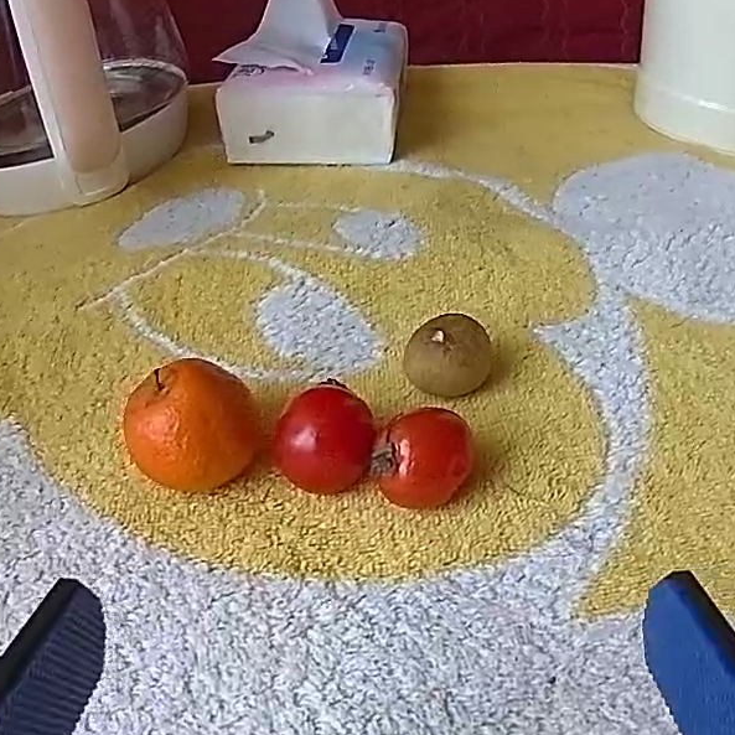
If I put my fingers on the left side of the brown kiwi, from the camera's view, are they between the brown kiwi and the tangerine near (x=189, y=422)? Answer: Yes
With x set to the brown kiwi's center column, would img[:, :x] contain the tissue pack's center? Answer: Yes
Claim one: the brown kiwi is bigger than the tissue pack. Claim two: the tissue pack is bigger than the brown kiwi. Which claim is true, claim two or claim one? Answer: Claim two
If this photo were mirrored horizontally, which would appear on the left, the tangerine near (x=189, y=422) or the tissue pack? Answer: The tissue pack
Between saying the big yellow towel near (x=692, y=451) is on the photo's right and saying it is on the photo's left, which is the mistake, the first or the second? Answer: The second
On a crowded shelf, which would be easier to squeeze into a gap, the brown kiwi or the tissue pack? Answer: The brown kiwi
